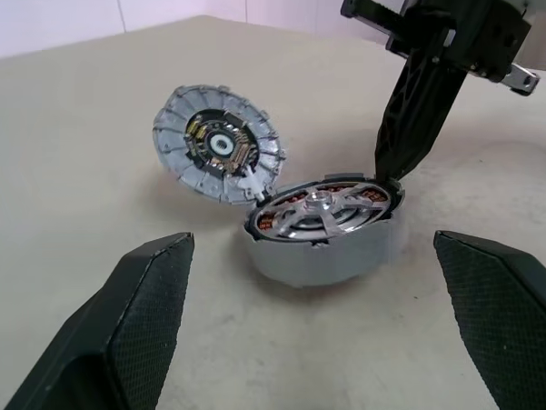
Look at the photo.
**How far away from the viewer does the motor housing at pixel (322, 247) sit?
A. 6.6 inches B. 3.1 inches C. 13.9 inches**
A

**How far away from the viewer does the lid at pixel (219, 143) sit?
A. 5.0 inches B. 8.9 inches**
B

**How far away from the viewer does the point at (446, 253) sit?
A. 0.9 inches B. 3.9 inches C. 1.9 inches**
B

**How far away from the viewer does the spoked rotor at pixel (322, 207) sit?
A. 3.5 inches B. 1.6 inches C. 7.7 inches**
C

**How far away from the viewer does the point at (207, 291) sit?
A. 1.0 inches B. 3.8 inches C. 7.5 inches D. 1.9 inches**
C

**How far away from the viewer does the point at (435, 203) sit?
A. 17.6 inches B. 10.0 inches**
B

